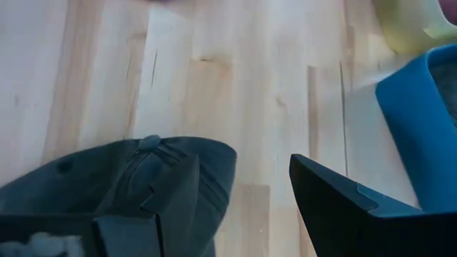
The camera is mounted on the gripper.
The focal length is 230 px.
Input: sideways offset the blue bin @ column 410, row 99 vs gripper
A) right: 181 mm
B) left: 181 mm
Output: A
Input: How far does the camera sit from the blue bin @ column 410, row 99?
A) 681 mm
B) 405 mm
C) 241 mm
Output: C
